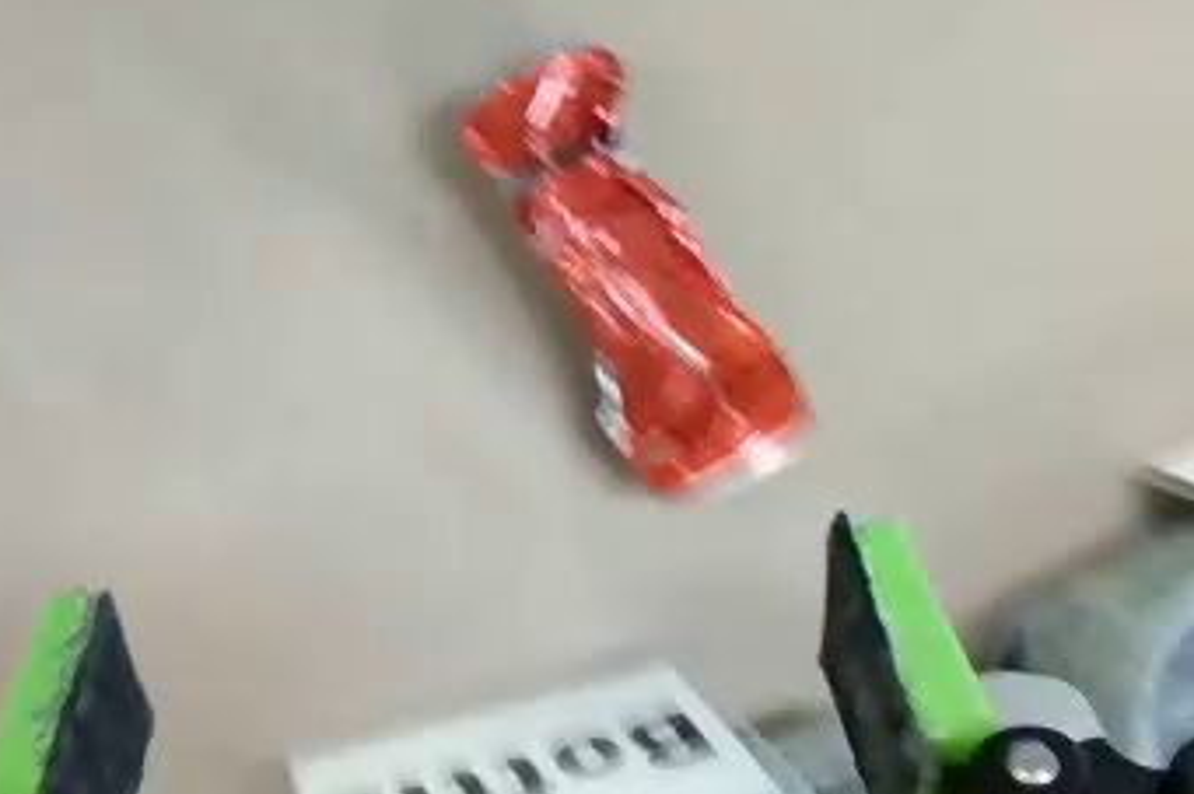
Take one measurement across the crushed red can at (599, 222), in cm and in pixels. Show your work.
Actual span ~ 12.3 cm
Endpoints: (518, 77), (743, 481)
Span in pixels = sqrt((743 - 518)**2 + (481 - 77)**2) = 462 px
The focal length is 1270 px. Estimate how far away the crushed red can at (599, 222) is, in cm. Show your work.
Distance from the camera = focal length * actual span / span in pixels = 1270 * 12.3 / 462 = 33.8 cm
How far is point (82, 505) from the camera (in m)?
0.330
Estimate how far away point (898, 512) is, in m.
0.381
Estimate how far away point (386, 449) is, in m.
0.351
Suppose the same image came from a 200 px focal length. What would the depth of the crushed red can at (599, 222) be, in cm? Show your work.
Distance from the camera = focal length * actual span / span in pixels = 200 * 12.3 / 462 = 5.3 cm
